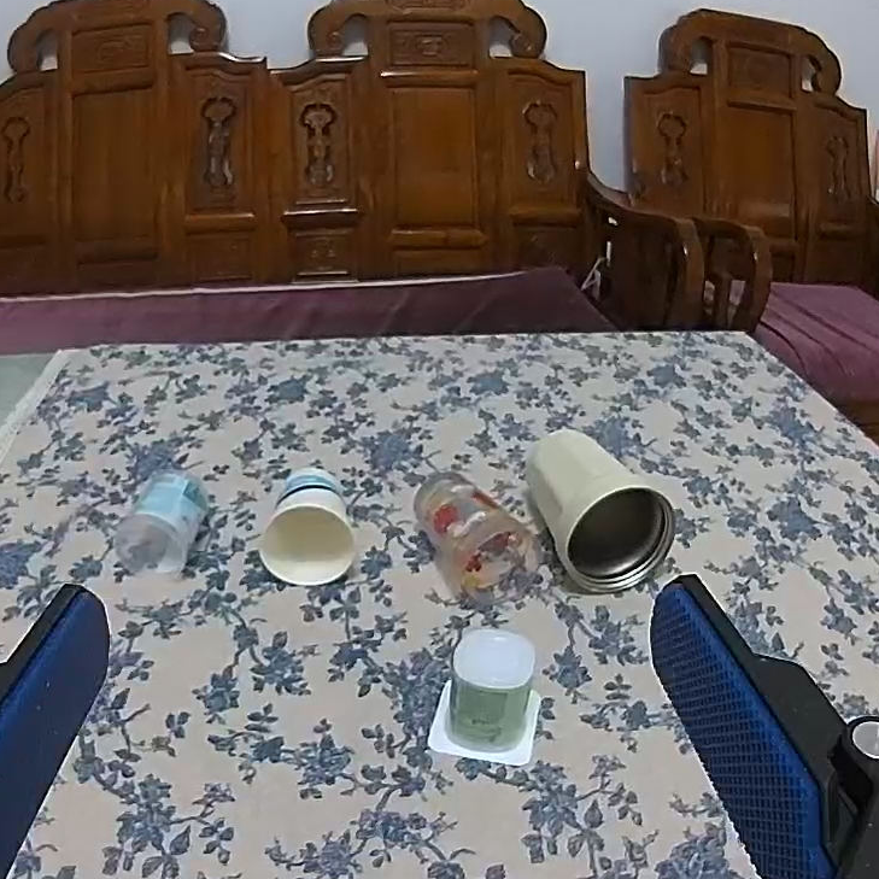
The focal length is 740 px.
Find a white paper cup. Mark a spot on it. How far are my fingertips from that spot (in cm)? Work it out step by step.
Where the fingertips would meet: at (381, 579), depth: about 13.1 cm
White paper cup: at (306, 544), depth: about 54.1 cm
Ahead = object depth - fingertip depth = 54.1 - 13.1 = 41.0 cm
Right of the fingertips: about -5.6 cm
Down from the fingertips: about 8.2 cm
Straight-line distance = sqrt(ahead^2 + right^2 + down^2) = sqrt(41.0^2 + (-5.6)^2 + 8.2^2) = 42.2 cm
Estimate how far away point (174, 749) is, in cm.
40.0
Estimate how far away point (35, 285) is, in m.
1.568
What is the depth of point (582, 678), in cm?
45.5
